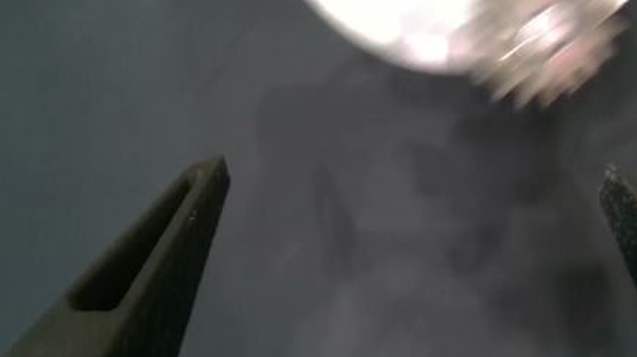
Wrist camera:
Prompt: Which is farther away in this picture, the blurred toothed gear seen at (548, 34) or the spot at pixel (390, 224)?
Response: the spot at pixel (390, 224)

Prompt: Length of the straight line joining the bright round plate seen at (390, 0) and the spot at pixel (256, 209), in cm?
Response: about 10.8 cm

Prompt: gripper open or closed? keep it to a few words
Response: open

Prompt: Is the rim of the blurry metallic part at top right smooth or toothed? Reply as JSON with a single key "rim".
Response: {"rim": "toothed"}

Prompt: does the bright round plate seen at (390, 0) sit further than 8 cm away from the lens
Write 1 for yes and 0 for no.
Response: 1

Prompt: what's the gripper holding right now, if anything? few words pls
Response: nothing

